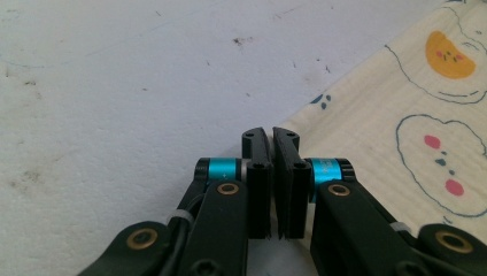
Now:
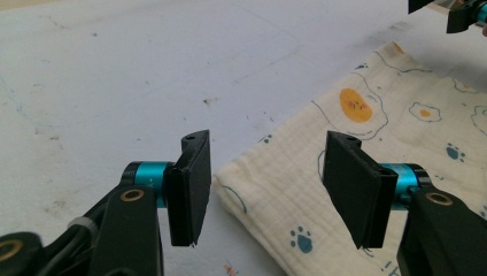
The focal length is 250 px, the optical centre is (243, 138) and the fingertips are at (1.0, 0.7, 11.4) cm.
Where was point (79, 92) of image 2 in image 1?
[67, 23]
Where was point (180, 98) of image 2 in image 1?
[203, 35]
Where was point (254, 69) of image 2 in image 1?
[302, 1]
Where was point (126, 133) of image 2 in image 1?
[128, 81]
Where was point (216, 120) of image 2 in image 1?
[251, 67]
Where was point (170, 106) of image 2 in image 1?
[189, 46]
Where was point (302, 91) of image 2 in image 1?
[370, 32]
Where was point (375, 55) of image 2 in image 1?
out of view
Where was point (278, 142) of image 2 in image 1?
[339, 106]
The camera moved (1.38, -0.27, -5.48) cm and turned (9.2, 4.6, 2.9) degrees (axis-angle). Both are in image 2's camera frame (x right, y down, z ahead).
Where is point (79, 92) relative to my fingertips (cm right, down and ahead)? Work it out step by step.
Same point in image 1: (67, 23)
Lens distortion: small
Corrected for the turn = (67, 23) rotated by (-9.2, -4.6, -2.9) degrees = (42, 73)
Shift in x = 42 - 79 = -37 px
Pixels from centre = 42 - 243 = -201 px
Depth = (focal length × move right - pixels from centre × move ahead) / shift = (250 × 1.38 - (-201) × (-5.48)) / (-37) = (345 - 1101.48) / (-37) = -756.48 / (-37) = 20.4 cm
Right of the camera = (x - centre x) × depth / focal length = (79 - 243) × 20.4 / 250 = -13.4 cm
Down from the camera = (y - centre y) × depth / focal length = (92 - 138) × 20.4 / 250 = -3.8 cm
Offset = (right, down, depth) - fingertips = (-13.4, -3.8, 20.4) - (1.0, 0.7, 11.4) = (-14.4, -4.5, 9.0) cm
Between the fingers? no
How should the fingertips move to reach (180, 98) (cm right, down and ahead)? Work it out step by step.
Same point in image 1: (203, 35)
Lens distortion: small
Corrected for the turn = (203, 35) rotated by (-9.2, -4.6, -2.9) degrees = (181, 81)
Shift in y = 81 - 98 = -17 px
Pixels from centre = 81 - 138 = -57 px
Depth = (focal length × move down - pixels from centre × move ahead) / shift = (250 × (-0.27) - (-57) × (-5.48)) / (-17) = (-67.5 - 312.36) / (-17) = -379.86 / (-17) = 22.3 cm
Right of the camera = (x - centre x) × depth / focal length = (180 - 243) × 22.3 / 250 = -5.6 cm
Down from the camera = (y - centre y) × depth / focal length = (98 - 138) × 22.3 / 250 = -3.6 cm
Offset = (right, down, depth) - fingertips = (-5.6, -3.6, 22.3) - (1.0, 0.7, 11.4) = (-6.6, -4.3, 10.9) cm
Between the fingers? no
